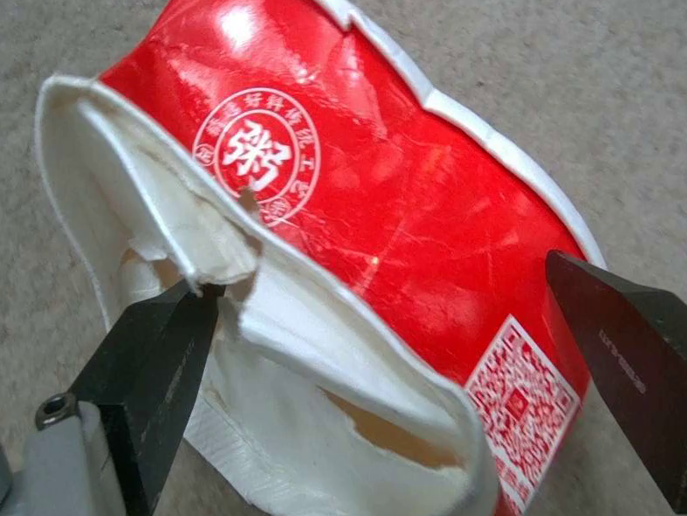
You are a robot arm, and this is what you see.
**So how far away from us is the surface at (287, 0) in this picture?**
13.3 centimeters

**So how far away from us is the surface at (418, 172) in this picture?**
12.8 centimeters

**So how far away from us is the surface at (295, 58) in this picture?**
12.8 centimeters

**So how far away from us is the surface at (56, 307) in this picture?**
12.8 centimeters

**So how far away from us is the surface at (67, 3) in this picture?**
15.1 centimeters

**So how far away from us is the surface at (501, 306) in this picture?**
12.2 centimeters

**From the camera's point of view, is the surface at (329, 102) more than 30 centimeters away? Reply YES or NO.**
NO

